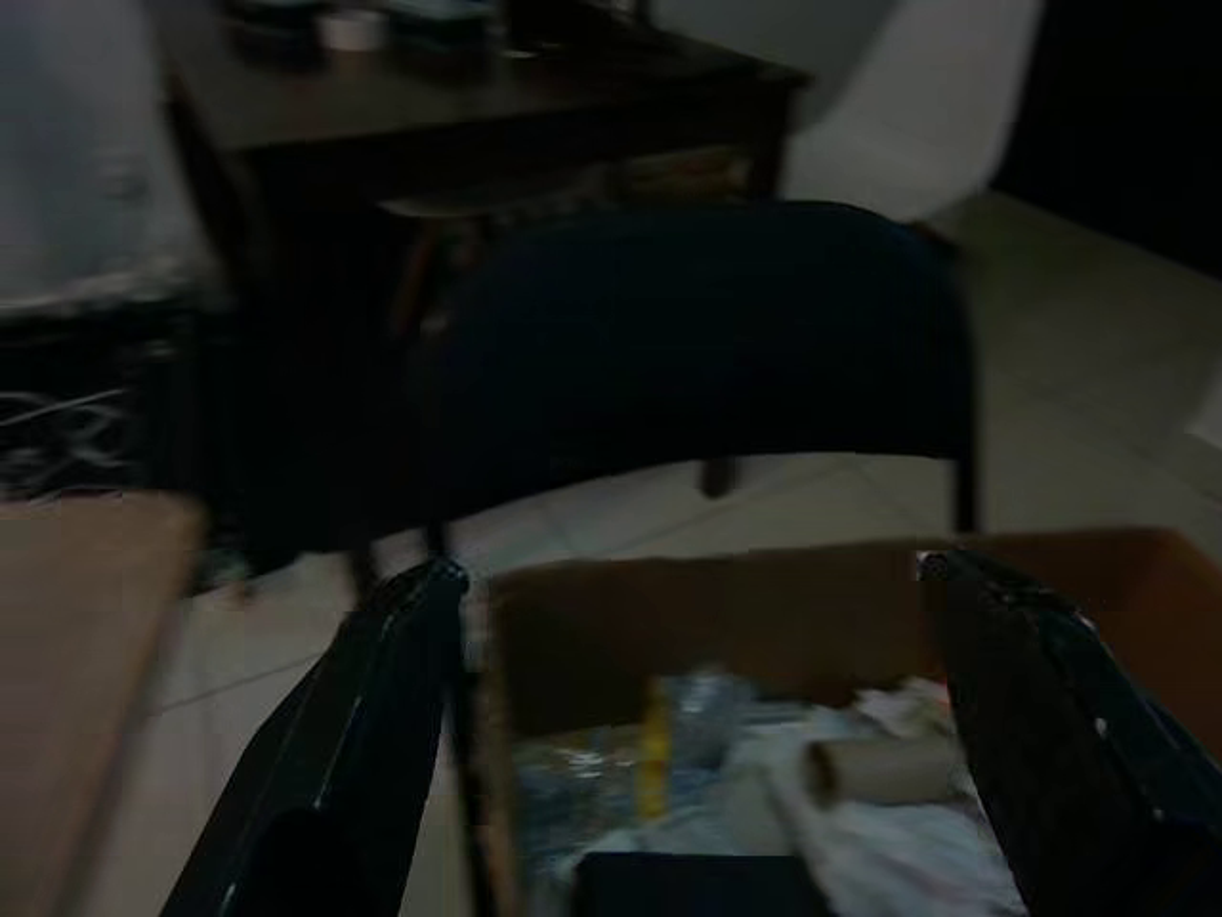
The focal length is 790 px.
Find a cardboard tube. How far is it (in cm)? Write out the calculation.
Pixel: (884, 772)
Opposite edges: (808, 773), (955, 770)
Size in pixels = sqrt((955 - 808)**2 + (773 - 770)**2) = 147 px
Physical size ~ 8.7 cm
Distance = focal length * physical size / size in pixels = 790 * 8.7 / 147 = 46.8 cm
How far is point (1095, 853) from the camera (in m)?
0.071
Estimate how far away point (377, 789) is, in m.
0.075
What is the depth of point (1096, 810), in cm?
7.0
